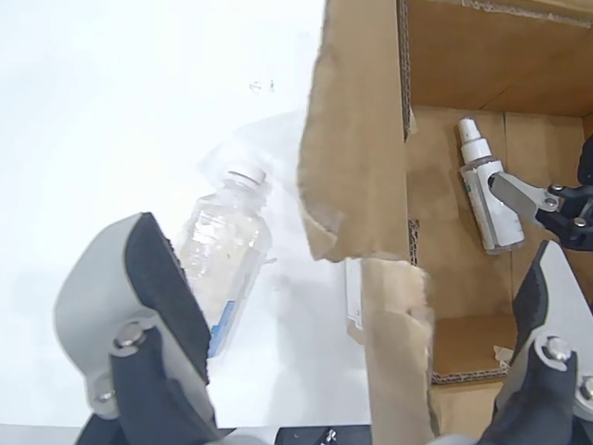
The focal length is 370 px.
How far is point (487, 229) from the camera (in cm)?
37.1
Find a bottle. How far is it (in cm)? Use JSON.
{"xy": [500, 227], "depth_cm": 36.6}
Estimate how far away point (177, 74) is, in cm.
33.4
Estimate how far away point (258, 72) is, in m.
0.352
